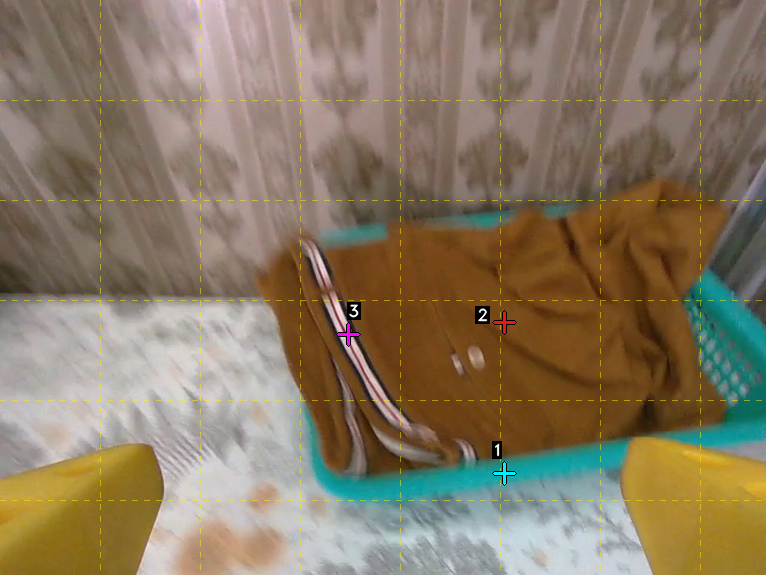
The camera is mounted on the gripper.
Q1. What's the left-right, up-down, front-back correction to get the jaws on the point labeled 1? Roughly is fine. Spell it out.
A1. Right by three inches; down by six inches; forward by six inches

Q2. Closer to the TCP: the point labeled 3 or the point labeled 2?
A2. The point labeled 3

